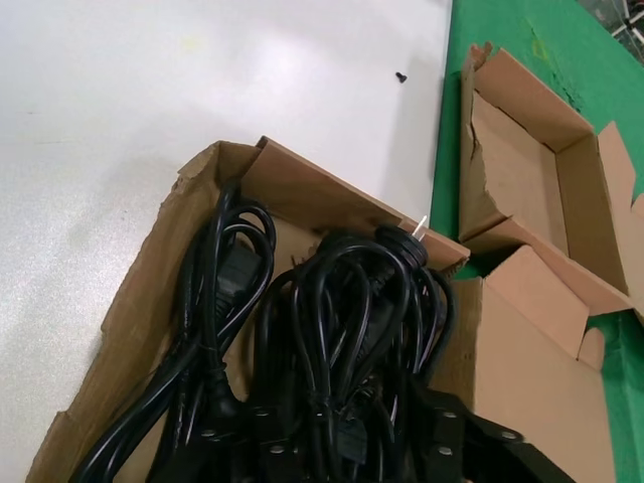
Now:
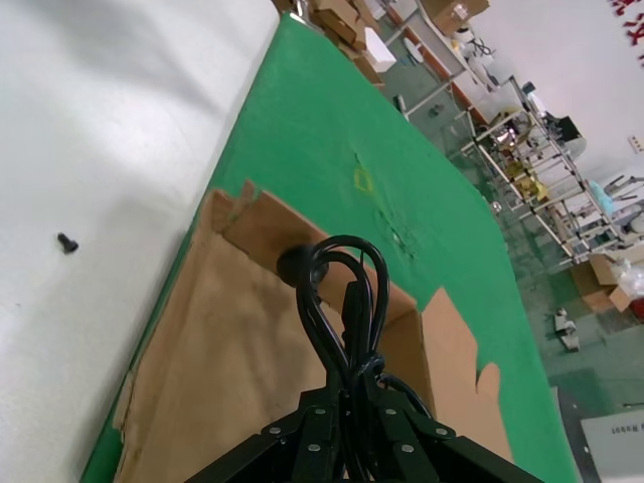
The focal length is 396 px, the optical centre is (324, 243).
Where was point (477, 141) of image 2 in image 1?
[630, 23]
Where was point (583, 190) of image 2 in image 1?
out of view
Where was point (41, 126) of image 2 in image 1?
[371, 14]
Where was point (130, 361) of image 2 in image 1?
[438, 139]
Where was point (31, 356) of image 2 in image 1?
[403, 128]
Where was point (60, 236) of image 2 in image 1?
[397, 73]
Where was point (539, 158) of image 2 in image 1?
out of view
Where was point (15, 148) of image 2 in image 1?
[366, 27]
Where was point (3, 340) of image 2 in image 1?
[392, 119]
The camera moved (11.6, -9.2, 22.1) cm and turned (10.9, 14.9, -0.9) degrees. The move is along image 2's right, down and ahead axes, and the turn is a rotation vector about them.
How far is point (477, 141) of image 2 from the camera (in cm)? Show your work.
Match in image 1: (630, 23)
Lens distortion: small
With the camera's turn undone = (630, 23) rotated by (-10.9, -14.9, 0.9) degrees = (478, 139)
Parallax in y = 139 - 141 = -2 px, too small to triangulate
Estimated depth ≈ 423.4 cm
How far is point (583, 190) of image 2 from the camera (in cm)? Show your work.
Match in image 1: out of view, so can't triangulate
Estimated depth ≈ 405.2 cm
